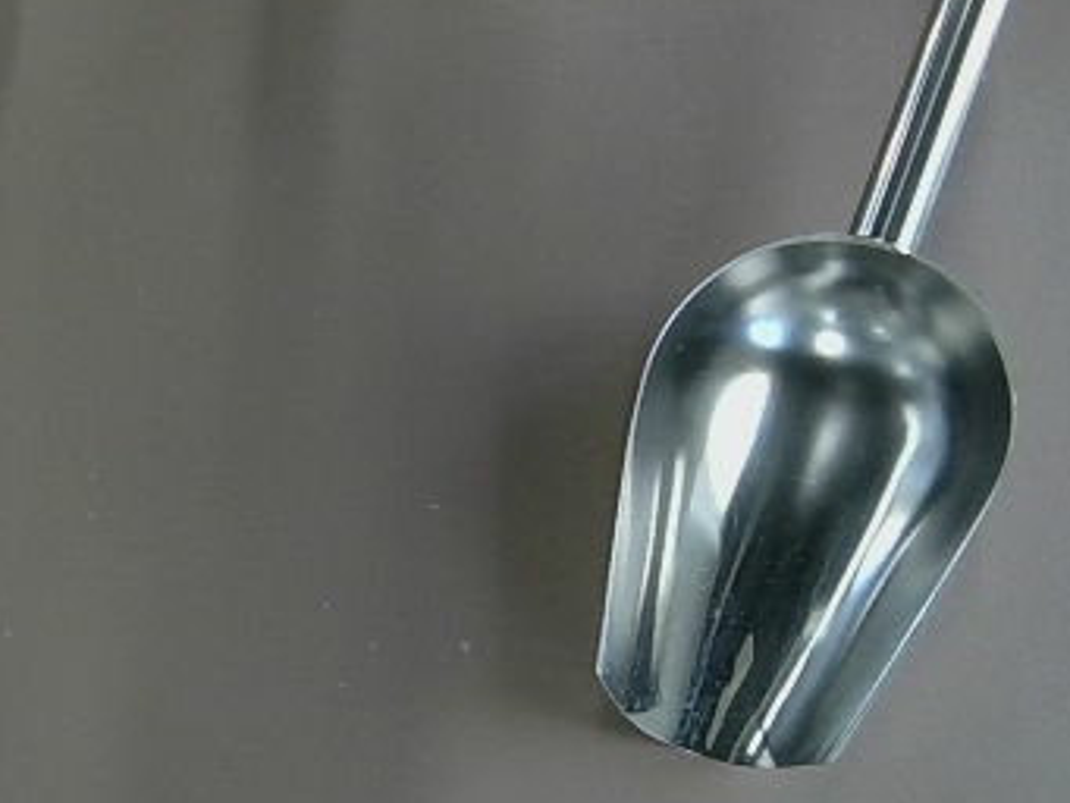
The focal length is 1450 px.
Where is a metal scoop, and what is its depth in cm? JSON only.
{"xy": [820, 434], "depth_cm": 40.6}
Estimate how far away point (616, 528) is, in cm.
40.7
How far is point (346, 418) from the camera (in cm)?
44.1
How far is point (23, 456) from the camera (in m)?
0.450
